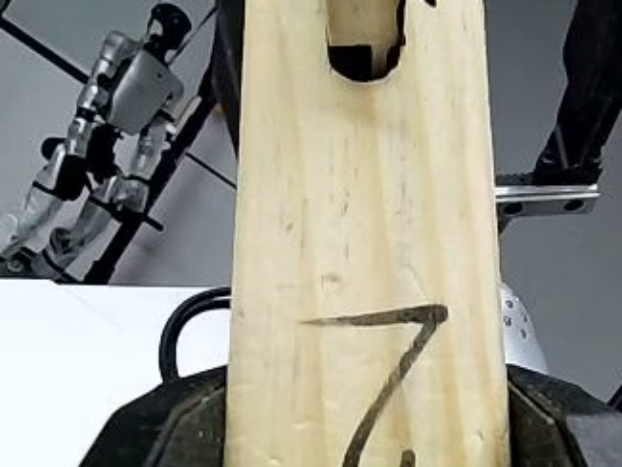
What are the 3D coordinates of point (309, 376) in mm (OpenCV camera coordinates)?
(0, 21, 86)

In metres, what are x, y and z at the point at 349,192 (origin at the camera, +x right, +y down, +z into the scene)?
(0.006, -0.007, 0.098)

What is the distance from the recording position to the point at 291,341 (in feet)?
0.29

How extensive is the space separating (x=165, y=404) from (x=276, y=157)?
45 mm

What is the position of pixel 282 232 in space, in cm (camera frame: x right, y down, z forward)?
(-0.5, 0.0, 9.7)

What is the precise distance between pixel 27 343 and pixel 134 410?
60.9 cm

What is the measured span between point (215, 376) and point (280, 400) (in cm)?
1.2

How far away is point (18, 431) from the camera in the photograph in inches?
18.55

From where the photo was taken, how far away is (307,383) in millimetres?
85

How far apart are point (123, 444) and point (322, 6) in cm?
8.2

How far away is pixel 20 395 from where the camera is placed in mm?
522

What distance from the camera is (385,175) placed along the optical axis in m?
0.10

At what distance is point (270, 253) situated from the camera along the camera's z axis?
9.5 cm

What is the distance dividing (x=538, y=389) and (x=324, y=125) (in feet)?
0.18

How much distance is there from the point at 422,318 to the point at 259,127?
43 millimetres

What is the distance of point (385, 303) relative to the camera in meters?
0.09

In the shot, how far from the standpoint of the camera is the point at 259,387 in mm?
86

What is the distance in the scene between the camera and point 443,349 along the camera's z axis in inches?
3.35
